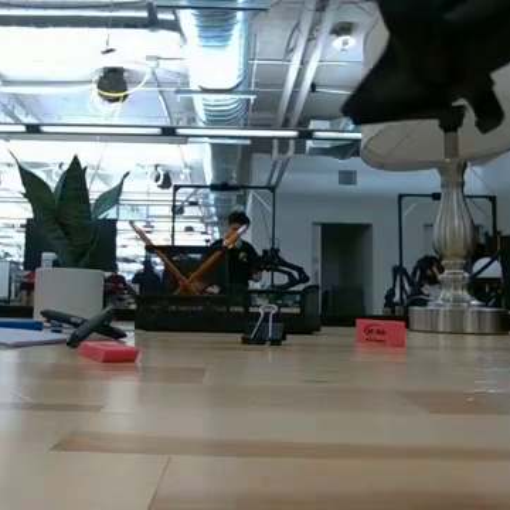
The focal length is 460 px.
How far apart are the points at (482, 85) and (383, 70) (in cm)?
7.1
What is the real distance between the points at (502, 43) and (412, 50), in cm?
6.6
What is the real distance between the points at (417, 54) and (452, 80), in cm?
8.1
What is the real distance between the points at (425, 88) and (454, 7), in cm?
5.5
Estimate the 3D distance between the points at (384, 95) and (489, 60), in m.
0.070
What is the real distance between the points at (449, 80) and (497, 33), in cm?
5.6
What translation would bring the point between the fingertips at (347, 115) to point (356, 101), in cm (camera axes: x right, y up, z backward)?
0.1, 0.5, 2.2
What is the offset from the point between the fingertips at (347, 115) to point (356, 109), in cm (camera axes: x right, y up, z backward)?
0.1, -0.2, 2.2
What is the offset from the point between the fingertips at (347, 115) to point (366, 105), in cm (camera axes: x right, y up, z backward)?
0.6, -0.2, 3.1
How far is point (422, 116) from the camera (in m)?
0.374
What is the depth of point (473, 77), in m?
0.329
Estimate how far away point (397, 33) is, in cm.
27.8
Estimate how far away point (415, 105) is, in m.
0.368
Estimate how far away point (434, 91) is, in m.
0.362
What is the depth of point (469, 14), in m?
0.309
